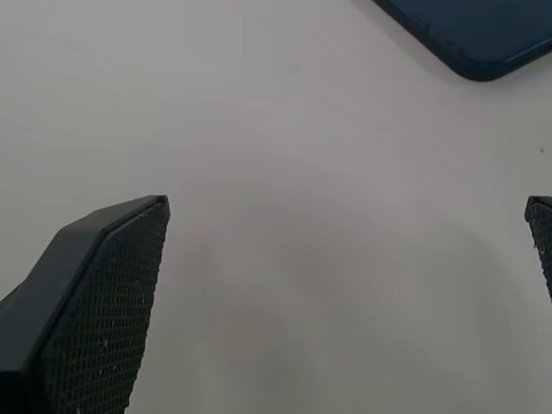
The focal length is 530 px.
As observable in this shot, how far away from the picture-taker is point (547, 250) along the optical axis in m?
0.093

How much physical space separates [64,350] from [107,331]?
1.1cm

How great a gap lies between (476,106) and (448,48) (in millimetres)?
25

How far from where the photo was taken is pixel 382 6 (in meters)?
0.204

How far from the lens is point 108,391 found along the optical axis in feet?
0.244

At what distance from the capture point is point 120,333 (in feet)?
0.259

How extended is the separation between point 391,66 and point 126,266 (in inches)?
5.43

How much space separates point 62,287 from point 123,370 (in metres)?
0.020

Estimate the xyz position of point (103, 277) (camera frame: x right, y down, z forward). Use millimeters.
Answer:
(-23, 9, 73)

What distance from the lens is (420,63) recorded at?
187 millimetres

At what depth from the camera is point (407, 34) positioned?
19.6 centimetres

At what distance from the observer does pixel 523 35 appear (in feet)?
0.605

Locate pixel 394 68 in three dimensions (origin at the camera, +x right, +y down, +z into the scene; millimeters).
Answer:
(43, -50, 187)

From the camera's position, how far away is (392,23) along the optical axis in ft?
0.657

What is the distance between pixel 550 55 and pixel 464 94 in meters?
0.040

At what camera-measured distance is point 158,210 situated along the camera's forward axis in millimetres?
99

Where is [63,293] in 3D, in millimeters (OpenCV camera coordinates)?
(-26, 10, 65)
